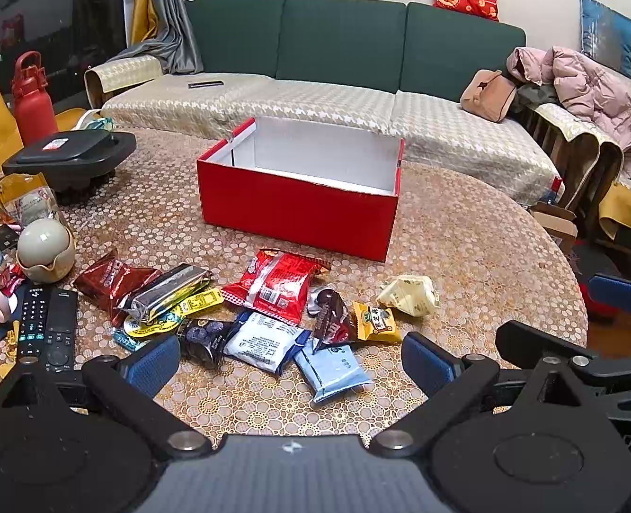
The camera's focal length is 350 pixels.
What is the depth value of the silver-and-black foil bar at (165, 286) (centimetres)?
About 38.0 centimetres
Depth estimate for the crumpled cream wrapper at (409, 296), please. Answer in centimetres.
About 39.7 centimetres
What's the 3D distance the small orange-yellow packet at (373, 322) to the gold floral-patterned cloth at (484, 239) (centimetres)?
About 30.5 centimetres
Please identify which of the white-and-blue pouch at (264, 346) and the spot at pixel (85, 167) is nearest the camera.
The white-and-blue pouch at (264, 346)
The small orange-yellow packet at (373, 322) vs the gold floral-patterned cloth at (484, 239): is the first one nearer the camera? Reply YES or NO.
YES
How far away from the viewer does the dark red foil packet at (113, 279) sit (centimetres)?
About 36.8 centimetres
